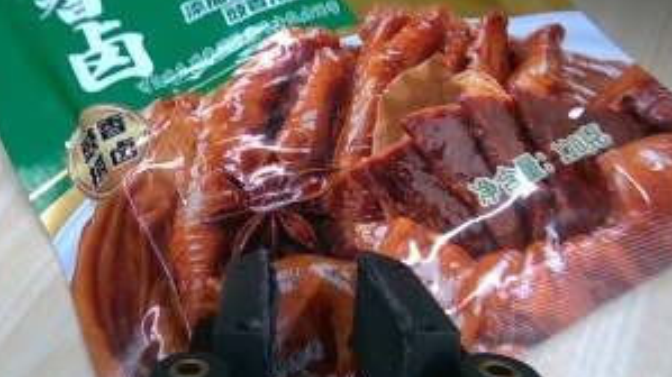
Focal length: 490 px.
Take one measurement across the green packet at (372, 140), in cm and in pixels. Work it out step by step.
Real size ≈ 17.1 cm
Edges: (62, 267), (611, 43)
Apparent size = √((611 - 62)² + (267 - 43)²) = 593 px
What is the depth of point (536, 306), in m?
0.111
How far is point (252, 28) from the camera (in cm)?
14.4
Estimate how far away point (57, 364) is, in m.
0.115
